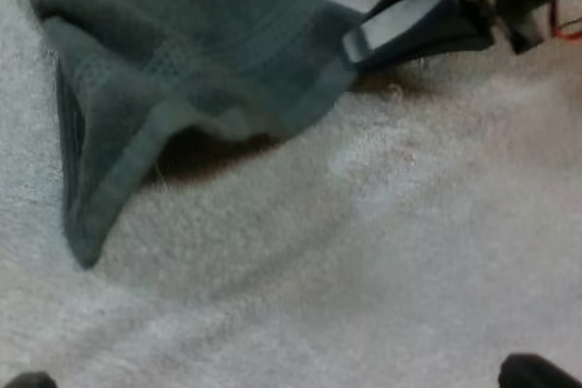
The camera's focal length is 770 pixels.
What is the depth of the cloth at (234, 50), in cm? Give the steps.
Physical size ≈ 17.6 cm
Opposite edges: (58, 85), (348, 29)
Size in the image = √((348 - 58)² + (85 - 29)²) = 295 px
Distance = focal length · physical size / size in the image = 770 · 17.6 / 295 = 45.9 cm
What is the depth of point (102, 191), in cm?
38.3
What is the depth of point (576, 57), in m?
0.52
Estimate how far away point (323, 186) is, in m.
0.43
